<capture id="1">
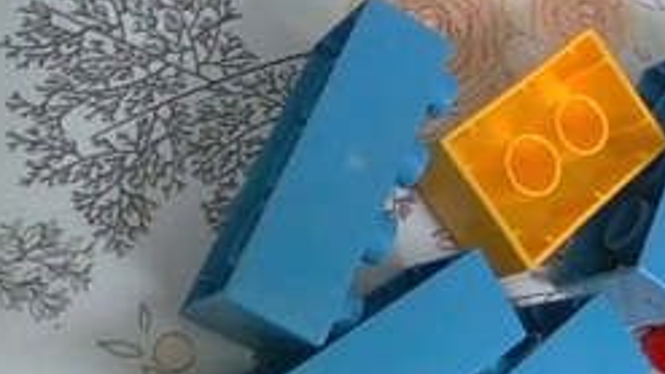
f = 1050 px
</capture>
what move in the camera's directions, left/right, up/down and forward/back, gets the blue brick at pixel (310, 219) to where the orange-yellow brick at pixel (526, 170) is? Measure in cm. 3.9 cm right, 0.6 cm up, 3.6 cm forward.
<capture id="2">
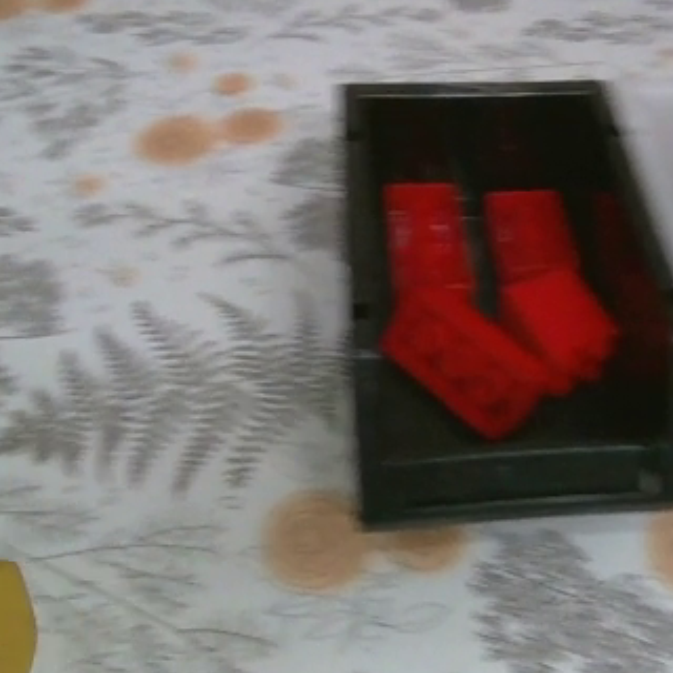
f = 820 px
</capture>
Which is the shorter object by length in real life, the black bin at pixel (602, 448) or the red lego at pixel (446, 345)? The red lego.
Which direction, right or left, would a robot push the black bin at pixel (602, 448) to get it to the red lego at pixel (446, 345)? Left.
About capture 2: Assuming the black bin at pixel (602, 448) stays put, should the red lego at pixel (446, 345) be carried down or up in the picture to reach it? Down.
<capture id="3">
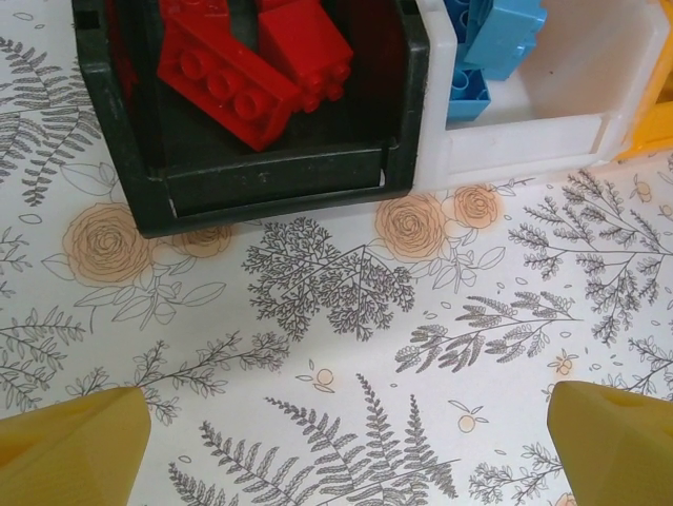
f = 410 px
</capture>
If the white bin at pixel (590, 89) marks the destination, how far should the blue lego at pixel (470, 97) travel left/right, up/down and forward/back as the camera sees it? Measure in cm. 6.2 cm right, 0.2 cm up, 0.7 cm back.
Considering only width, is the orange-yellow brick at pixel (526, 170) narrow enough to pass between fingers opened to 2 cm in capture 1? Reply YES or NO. NO.
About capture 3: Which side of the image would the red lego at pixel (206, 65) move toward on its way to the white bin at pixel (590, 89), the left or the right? Right.
